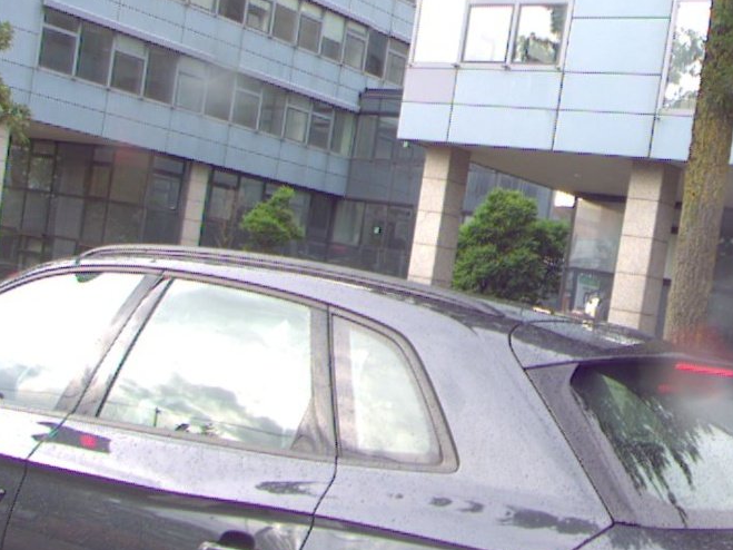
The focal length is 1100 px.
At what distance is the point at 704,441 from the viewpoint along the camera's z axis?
3.17 meters

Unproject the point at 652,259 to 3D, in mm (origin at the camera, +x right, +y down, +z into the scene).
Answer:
(5244, -288, 19738)

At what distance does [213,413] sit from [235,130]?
38185 mm

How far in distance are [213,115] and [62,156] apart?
20.6 feet

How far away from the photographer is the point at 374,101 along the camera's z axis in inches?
1773

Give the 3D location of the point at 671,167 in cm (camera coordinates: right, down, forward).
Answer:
(561, -193, 1986)

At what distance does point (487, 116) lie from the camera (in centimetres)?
2186

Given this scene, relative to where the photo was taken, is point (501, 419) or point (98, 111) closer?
point (501, 419)

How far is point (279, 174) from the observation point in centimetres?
4282

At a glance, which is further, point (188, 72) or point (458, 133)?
point (188, 72)

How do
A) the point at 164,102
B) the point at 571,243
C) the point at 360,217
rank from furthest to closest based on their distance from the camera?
the point at 360,217 → the point at 164,102 → the point at 571,243

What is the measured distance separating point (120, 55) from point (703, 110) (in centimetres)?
3319

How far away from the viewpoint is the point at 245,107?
46.1 m

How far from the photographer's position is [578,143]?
20.3 meters

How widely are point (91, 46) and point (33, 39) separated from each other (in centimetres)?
629

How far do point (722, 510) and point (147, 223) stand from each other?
37541 mm

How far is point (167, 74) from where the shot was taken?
42.1 m

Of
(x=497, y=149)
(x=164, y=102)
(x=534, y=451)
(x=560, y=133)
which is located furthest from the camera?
(x=164, y=102)

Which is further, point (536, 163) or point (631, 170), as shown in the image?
point (536, 163)

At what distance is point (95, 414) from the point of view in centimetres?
315

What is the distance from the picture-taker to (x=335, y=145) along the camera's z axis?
50.5 meters

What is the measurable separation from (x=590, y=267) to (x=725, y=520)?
26.4 metres

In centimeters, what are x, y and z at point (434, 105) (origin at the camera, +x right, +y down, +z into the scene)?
(144, -332, 2278)
